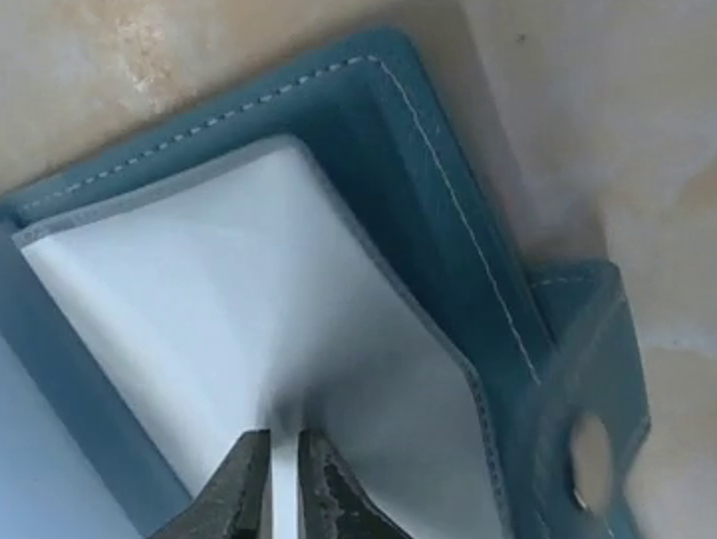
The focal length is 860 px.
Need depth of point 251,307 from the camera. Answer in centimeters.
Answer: 13.0 cm.
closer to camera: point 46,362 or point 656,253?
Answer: Point 656,253.
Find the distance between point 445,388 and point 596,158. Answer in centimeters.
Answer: 3.8 cm.
